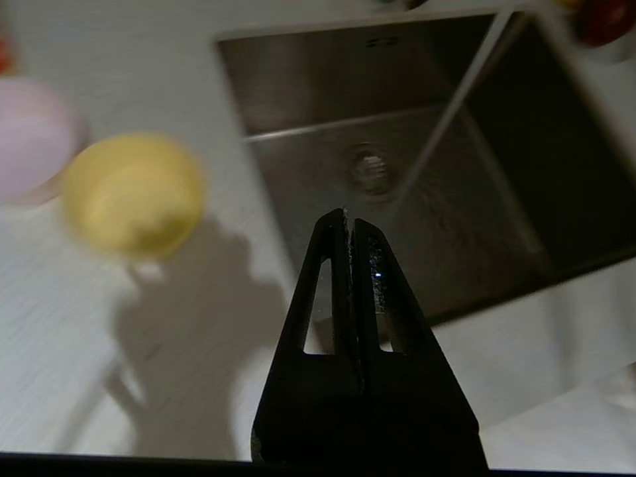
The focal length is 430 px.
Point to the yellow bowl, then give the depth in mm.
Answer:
[133, 192], 423 mm

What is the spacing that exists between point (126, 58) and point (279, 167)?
0.29 meters

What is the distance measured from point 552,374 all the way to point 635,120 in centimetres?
41.9

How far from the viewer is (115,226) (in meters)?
0.41

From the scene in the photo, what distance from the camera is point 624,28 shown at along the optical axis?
2.083 feet

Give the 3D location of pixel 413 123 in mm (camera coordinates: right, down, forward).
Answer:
(176, -212, 803)

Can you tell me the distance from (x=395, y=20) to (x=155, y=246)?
458mm

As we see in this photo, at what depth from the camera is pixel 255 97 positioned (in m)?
0.63

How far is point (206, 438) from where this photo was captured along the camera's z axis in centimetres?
34.6

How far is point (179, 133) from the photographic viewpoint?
45.5cm

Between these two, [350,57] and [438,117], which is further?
[438,117]

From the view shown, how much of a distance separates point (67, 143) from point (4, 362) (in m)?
0.21

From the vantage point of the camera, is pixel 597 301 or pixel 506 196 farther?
pixel 506 196

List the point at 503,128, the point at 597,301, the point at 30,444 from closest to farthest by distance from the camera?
the point at 30,444 → the point at 597,301 → the point at 503,128

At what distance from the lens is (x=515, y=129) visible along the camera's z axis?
75.5cm

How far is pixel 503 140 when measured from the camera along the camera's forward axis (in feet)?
2.57

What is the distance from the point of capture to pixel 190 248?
40.7 centimetres

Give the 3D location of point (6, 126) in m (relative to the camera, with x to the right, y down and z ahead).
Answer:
(-0.307, -0.110, 0.411)
